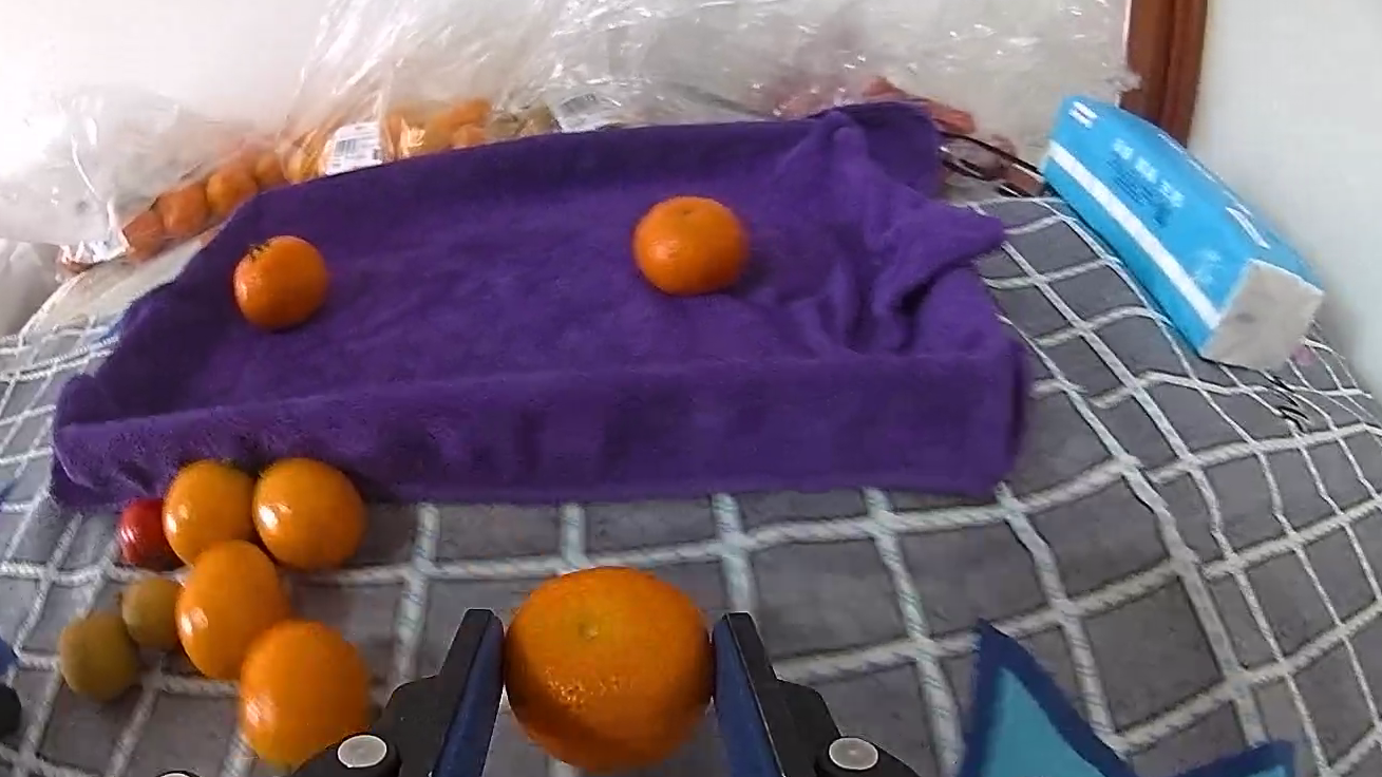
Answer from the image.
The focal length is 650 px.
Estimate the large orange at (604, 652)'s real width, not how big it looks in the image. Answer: My estimate is 3.5 cm.
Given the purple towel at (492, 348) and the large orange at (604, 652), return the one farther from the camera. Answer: The purple towel, by depth.
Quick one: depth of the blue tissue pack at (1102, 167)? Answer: It's about 22.5 cm away.
